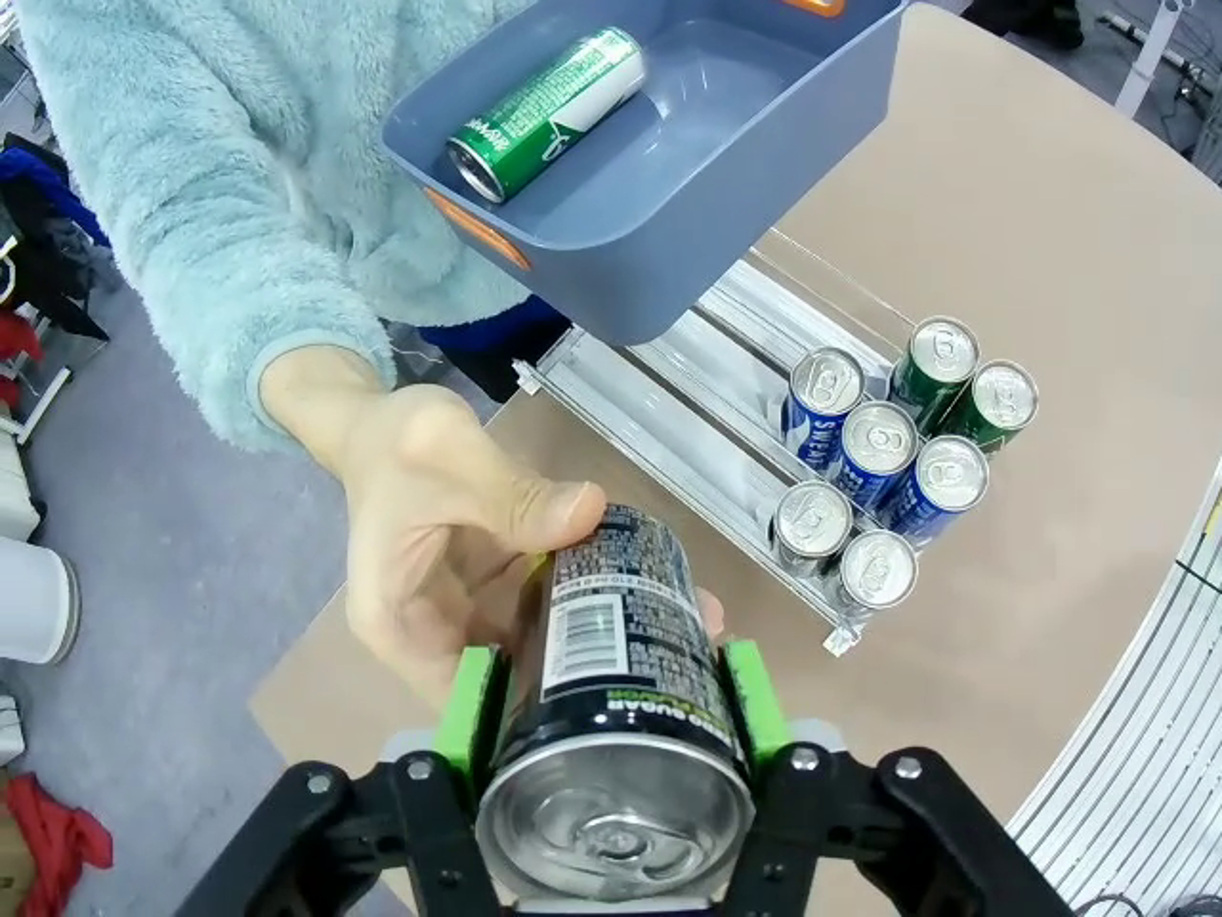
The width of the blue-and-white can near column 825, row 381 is 4.2 cm.
